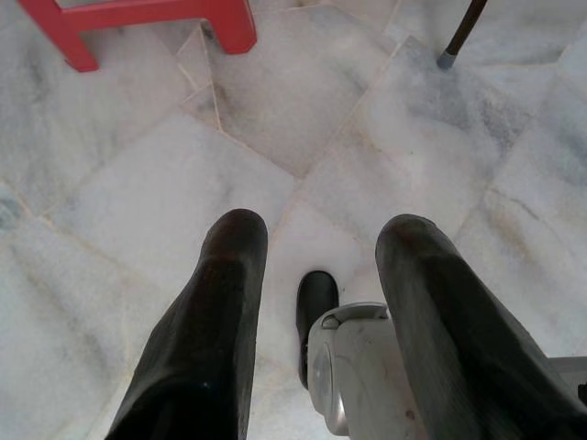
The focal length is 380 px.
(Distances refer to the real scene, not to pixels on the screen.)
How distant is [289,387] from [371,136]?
1.489 ft

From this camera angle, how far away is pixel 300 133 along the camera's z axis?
2.171ft

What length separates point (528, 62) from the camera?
0.678 m

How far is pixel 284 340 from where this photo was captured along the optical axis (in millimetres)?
628

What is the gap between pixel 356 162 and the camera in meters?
0.657

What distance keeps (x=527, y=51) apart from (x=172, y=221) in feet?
2.332

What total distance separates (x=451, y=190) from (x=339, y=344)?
1.482 ft

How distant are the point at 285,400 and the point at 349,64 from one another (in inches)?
23.43

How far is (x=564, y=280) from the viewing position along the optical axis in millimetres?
639

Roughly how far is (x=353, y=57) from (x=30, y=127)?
591mm

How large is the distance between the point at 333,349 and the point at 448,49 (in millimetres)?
575

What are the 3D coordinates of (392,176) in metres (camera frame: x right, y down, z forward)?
(0.171, -0.074, 0.655)

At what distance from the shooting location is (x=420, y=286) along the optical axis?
77 millimetres

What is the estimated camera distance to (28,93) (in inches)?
26.23

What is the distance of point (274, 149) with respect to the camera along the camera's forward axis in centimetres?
65.8

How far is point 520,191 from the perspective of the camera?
2.151 ft

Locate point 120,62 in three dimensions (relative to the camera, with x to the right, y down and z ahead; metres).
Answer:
(-0.314, -0.282, 0.671)

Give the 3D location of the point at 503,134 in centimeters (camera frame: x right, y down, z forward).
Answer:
(37.5, -15.2, 66.5)
